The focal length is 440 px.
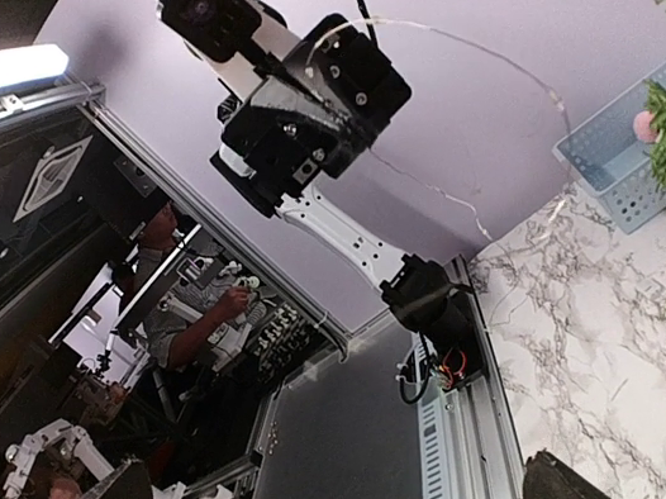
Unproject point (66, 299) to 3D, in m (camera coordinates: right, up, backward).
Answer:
(-2.834, -0.505, -4.034)

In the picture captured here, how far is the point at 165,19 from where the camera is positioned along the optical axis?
0.605 feet

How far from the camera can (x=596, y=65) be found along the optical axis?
62.4 cm

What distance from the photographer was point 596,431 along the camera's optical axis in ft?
1.11

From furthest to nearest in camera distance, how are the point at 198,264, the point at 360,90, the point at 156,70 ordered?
the point at 198,264, the point at 156,70, the point at 360,90

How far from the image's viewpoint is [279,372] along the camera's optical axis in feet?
3.34

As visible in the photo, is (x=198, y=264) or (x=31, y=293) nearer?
(x=198, y=264)

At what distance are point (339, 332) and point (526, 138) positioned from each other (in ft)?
1.72

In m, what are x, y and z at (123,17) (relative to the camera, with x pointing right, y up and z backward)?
(-0.384, 0.431, -0.664)

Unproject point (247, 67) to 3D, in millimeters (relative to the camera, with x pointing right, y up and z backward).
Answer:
(-49, 104, -233)

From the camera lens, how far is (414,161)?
751 mm

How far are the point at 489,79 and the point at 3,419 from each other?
10.764 ft

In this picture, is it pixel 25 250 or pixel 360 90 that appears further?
pixel 25 250

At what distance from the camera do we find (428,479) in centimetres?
46.0

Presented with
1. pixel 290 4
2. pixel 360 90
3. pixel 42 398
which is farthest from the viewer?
pixel 42 398

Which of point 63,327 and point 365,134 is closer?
point 365,134

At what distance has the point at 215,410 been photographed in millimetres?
3315

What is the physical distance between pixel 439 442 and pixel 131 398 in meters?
3.19

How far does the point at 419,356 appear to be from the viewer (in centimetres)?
67.0

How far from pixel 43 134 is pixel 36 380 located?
2.10 m

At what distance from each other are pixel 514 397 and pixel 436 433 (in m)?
0.11

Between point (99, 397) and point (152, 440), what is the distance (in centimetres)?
52.5

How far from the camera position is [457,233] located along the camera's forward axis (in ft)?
2.62
